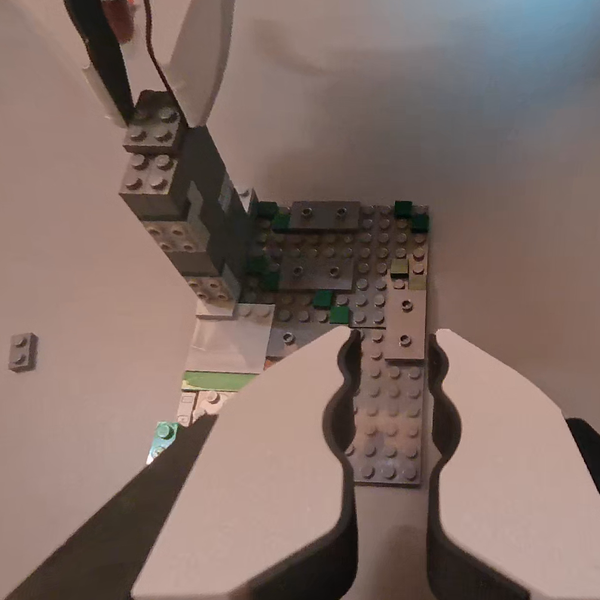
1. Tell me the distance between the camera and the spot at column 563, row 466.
2.8 inches
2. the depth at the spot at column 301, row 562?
2.5 inches
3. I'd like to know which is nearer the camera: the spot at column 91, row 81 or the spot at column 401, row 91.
The spot at column 91, row 81
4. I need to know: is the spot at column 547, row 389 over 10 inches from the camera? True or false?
False
